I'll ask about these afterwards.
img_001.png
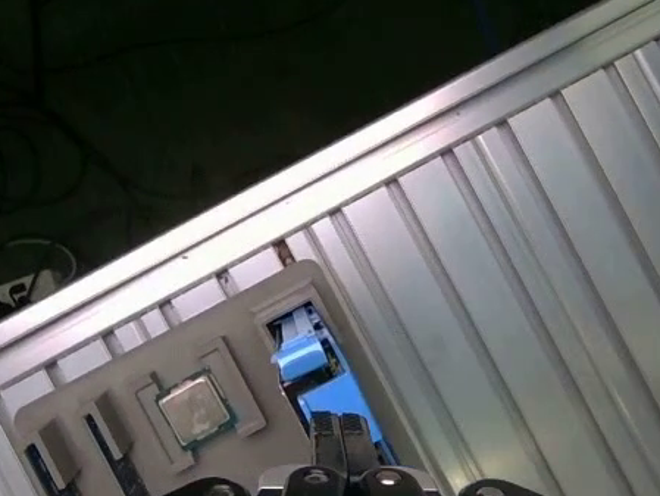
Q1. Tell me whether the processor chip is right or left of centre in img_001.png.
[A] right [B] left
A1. B

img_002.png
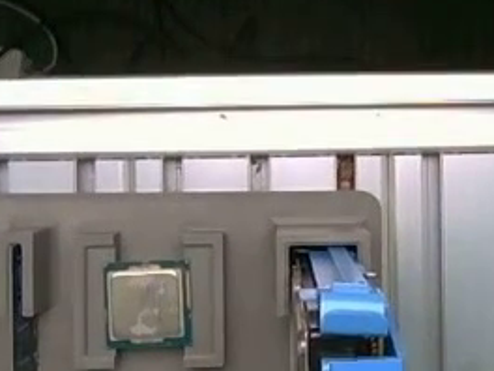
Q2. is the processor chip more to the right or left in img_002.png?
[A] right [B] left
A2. B

